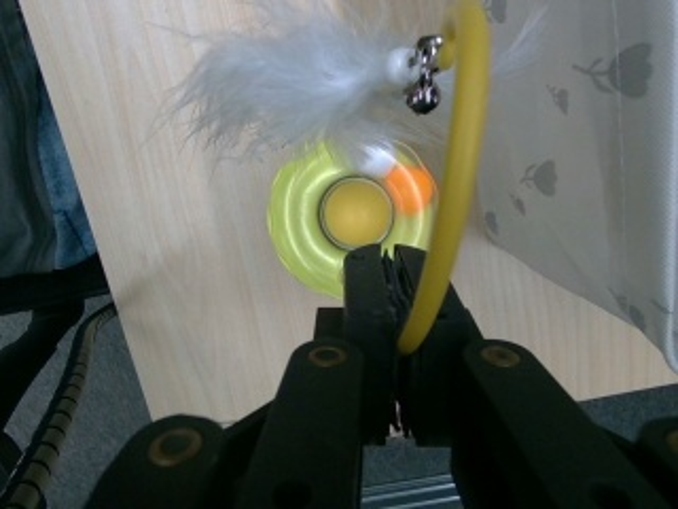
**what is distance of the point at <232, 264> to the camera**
The depth is 36.4 centimeters.

